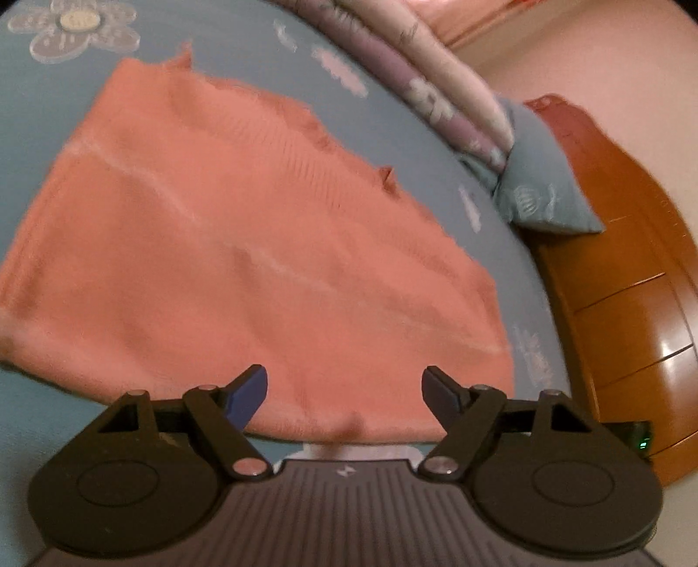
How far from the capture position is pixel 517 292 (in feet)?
2.194

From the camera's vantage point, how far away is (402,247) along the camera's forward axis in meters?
0.312

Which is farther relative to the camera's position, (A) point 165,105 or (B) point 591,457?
(A) point 165,105

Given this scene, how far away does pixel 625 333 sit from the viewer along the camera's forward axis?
2.316ft

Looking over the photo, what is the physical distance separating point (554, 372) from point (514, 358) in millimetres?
316

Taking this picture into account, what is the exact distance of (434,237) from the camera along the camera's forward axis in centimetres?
38.9

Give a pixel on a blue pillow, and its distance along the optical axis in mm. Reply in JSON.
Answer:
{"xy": [537, 188], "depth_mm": 858}

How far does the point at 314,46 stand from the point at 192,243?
57.3cm

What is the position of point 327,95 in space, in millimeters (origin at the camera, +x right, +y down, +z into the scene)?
(-28, -292, 411)

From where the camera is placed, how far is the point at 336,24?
21.80 inches

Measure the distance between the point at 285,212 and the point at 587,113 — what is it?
170.6 cm

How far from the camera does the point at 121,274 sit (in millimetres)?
126

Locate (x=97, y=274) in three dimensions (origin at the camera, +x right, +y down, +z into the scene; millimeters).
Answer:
(-114, -10, 117)

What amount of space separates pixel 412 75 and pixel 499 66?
1.707 metres

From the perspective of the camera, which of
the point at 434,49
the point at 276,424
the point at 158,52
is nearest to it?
the point at 276,424

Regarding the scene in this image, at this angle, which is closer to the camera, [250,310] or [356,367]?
[250,310]

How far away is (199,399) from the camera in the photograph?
0.294 feet

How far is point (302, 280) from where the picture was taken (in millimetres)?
207
